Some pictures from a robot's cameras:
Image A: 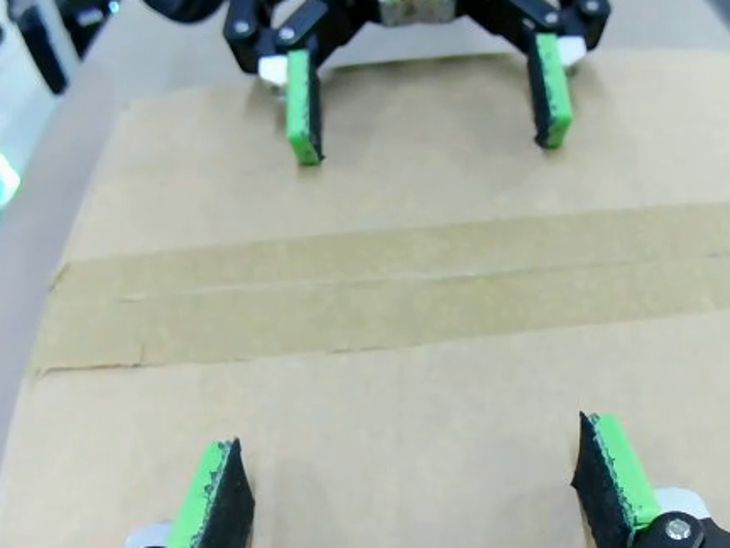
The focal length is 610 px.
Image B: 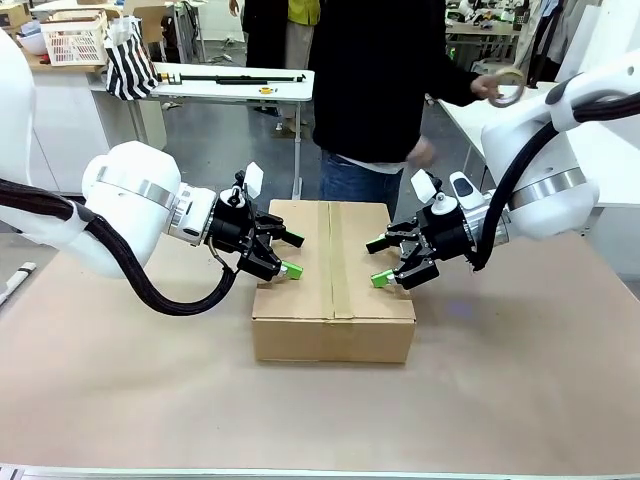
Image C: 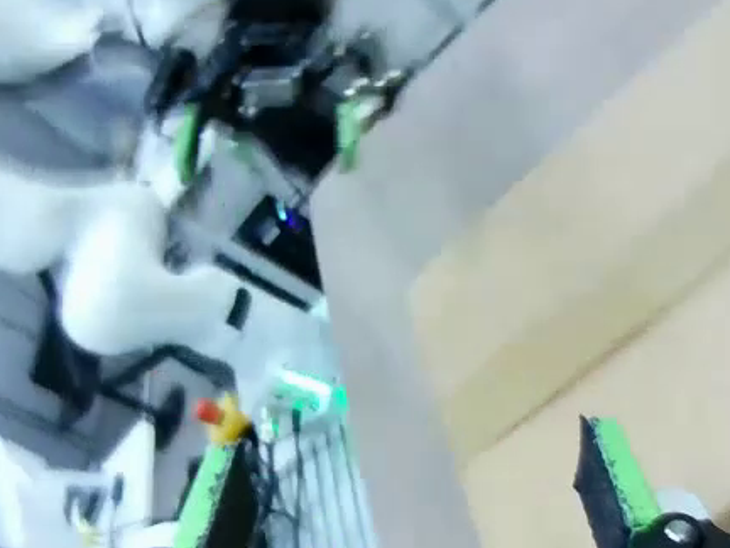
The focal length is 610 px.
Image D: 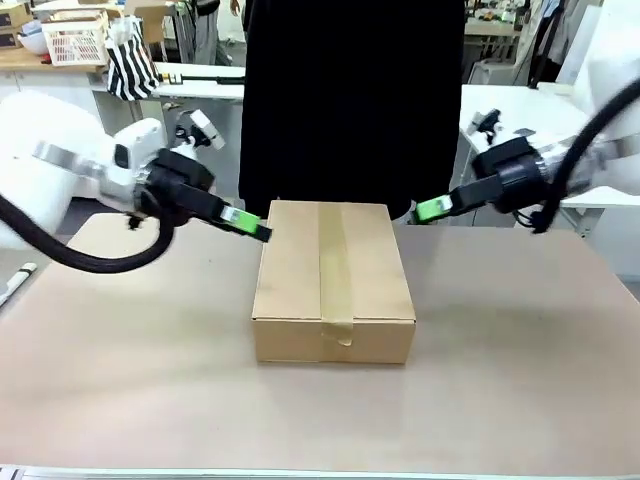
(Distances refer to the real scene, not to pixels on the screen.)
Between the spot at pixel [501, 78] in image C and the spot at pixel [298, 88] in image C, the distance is 35.7 cm.
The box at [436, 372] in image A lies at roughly 16.6 cm from the camera.
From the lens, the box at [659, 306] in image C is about 27.3 cm away.
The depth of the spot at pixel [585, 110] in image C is 52.4 cm.
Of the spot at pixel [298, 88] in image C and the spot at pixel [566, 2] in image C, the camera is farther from the spot at pixel [566, 2] in image C.
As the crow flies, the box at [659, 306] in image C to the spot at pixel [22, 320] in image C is 420.6 cm.
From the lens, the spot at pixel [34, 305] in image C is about 379.4 cm away.
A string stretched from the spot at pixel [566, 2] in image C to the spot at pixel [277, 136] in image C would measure 127.2 cm.
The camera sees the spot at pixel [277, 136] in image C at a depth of 179.8 cm.
